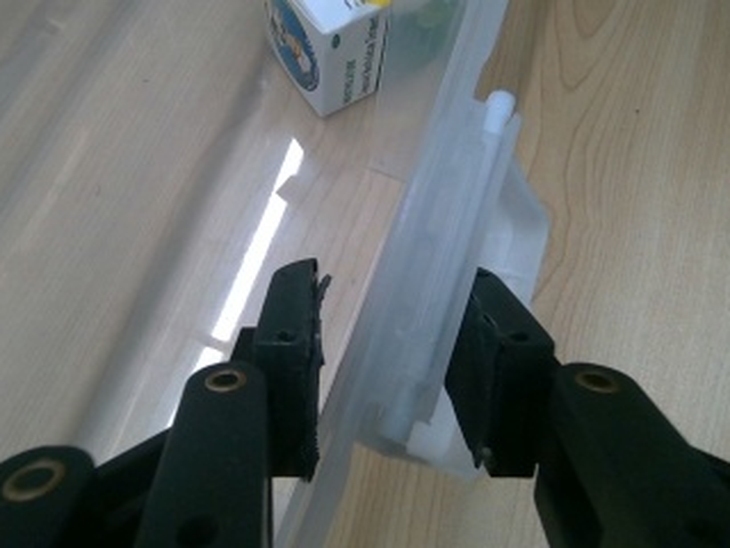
<question>Looking at this photo, is pixel [90, 138] farther from the camera than the small carton at [329, 53]?</question>
<answer>yes</answer>
<question>At what distance from the camera does pixel [167, 357] appear? Answer in a sentence.</question>
<answer>From the viewpoint of this photo, pixel [167, 357] is 6.4 inches away.</answer>
<question>Find the depth of pixel [411, 485]. Answer in a sentence.</question>
<answer>Pixel [411, 485] lies at roughly 6.3 inches from the camera.</answer>
<question>What's the distance to pixel [128, 339] from the camera position? Answer in a sentence.</question>
<answer>Measured from the camera, pixel [128, 339] is 6.5 inches away.</answer>
